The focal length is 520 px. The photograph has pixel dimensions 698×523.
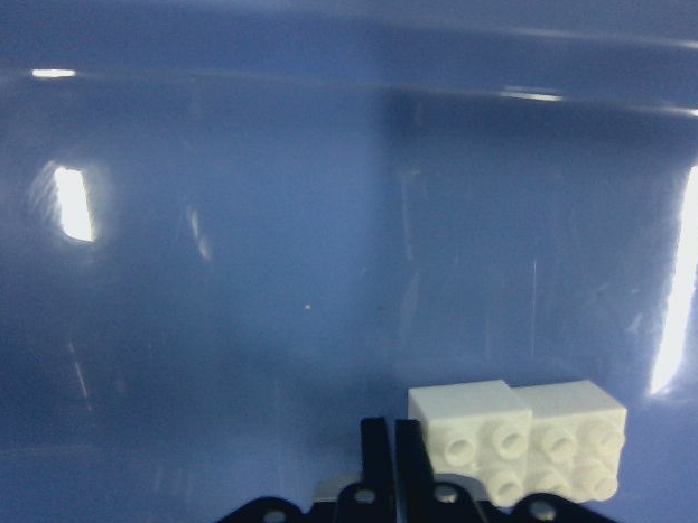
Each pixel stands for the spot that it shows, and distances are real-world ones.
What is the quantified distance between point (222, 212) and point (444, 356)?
0.080 meters

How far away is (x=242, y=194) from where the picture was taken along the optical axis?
13.9 cm

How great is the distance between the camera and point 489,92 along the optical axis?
14.3 centimetres

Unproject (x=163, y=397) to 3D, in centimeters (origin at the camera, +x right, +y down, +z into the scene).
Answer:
(-5.3, 3.9, 14.9)

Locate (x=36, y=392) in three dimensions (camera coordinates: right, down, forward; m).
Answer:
(-0.086, 0.036, 0.142)

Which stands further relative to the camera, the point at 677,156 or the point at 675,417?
the point at 675,417

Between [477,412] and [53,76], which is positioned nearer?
[53,76]

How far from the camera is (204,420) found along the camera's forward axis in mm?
153

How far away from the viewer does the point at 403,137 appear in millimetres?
143

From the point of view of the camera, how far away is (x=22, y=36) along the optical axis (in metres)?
0.119

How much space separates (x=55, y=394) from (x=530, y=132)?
152 mm

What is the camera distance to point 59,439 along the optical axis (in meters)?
0.146

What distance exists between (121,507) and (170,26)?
0.137 meters

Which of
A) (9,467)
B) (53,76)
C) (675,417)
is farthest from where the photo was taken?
(675,417)

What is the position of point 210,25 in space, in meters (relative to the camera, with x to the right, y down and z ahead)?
(-0.034, -0.057, 0.126)

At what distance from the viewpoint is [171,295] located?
14.2 cm

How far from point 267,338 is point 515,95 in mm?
98

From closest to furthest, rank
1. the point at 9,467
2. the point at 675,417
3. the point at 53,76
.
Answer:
1. the point at 53,76
2. the point at 9,467
3. the point at 675,417

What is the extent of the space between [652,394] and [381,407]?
0.325 ft

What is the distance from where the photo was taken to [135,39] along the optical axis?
124 mm

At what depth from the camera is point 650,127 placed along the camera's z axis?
0.155 metres

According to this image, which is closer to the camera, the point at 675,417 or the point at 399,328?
the point at 399,328

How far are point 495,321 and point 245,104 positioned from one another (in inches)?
3.86
